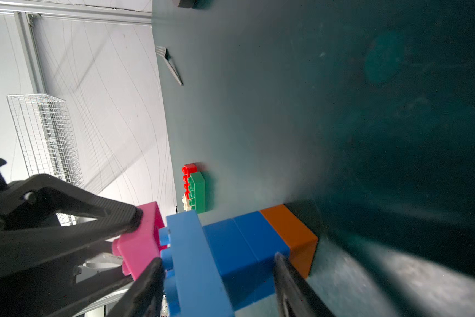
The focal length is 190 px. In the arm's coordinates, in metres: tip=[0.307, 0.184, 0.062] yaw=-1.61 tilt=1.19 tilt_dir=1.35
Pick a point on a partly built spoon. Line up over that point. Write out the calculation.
Partly built spoon: at (235, 252)
Where the gripper would land: (298, 241)
Error right in the picture ≈ 0.005 m (as if seen from straight overhead; perspective puts the point's pixel left of the landing spot)
Error up in the picture ≈ 0.010 m (as if seen from straight overhead; perspective puts the point's pixel below the landing spot)
Picture right, in the arm's axes = (cos(yaw), sin(yaw)) = (cos(-1.61), sin(-1.61)) = (-0.039, -0.999)
Picture up, in the arm's axes = (-sin(yaw), cos(yaw)) = (0.999, -0.039)
Move = error right × picture right + error up × picture up = 0.005 × (-0.039, -0.999) + 0.010 × (0.999, -0.039) = (0.010, -0.005) m
New position = tip + move = (0.307, 0.184) + (0.010, -0.005) = (0.317, 0.179) m
Length of the move = √(0.010² + (-0.005)²) = 0.011 m
Lined up before the move (within 0.02 m)? 0.011 < 0.02, so yes
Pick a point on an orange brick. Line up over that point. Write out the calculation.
Orange brick: at (293, 232)
Where the gripper would land: (298, 241)
Error right in the picture ≈ 0.005 m (as if seen from straight overhead; perspective puts the point's pixel left of the landing spot)
Error up in the picture ≈ 0.012 m
Picture right, in the arm's axes = (cos(yaw), sin(yaw)) = (cos(-1.61), sin(-1.61)) = (-0.039, -0.999)
Picture up, in the arm's axes = (-sin(yaw), cos(yaw)) = (0.999, -0.039)
Move = error right × picture right + error up × picture up = 0.005 × (-0.039, -0.999) + 0.012 × (0.999, -0.039) = (0.012, -0.005) m
New position = tip + move = (0.307, 0.184) + (0.012, -0.005) = (0.319, 0.179) m
Length of the move = √(0.012² + (-0.005)²) = 0.013 m
Lined up before the move (within 0.02 m)? 0.013 < 0.02, so yes
